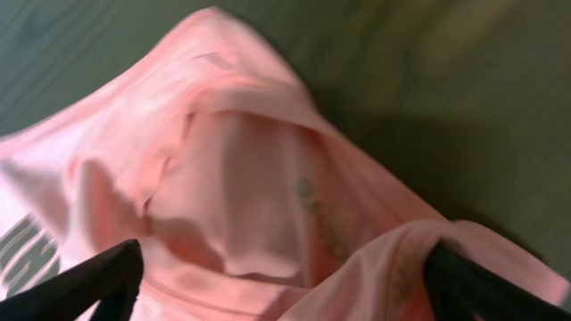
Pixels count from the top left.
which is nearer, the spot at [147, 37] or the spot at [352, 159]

the spot at [352, 159]

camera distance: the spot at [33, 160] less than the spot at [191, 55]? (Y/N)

N

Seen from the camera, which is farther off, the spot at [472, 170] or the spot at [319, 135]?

the spot at [319, 135]

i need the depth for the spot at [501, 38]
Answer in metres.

0.115 m

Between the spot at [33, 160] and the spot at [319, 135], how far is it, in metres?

0.210 m

